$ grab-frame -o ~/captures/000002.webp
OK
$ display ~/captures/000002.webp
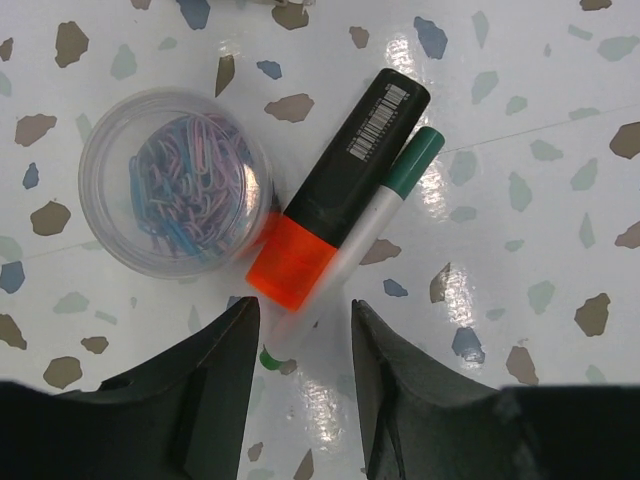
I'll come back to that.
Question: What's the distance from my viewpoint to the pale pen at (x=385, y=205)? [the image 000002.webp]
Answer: 0.164 metres.

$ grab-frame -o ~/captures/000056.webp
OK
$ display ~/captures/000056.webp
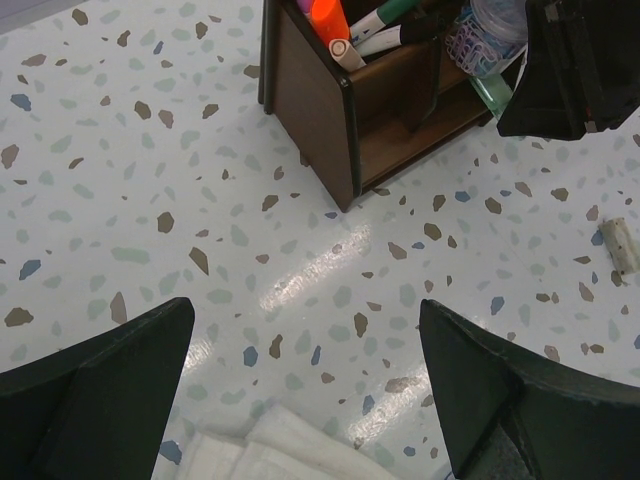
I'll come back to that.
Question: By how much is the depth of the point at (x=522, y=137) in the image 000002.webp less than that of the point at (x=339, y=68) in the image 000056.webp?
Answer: 0.071 metres.

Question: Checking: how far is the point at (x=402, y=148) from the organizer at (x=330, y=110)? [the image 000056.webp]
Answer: 0.092 metres.

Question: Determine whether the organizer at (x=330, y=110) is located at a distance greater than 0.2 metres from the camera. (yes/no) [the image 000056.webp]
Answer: Yes.

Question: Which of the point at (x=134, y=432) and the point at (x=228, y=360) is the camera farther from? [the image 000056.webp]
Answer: The point at (x=228, y=360).

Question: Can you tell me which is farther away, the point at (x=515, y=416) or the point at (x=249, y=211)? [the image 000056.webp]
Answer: The point at (x=249, y=211).

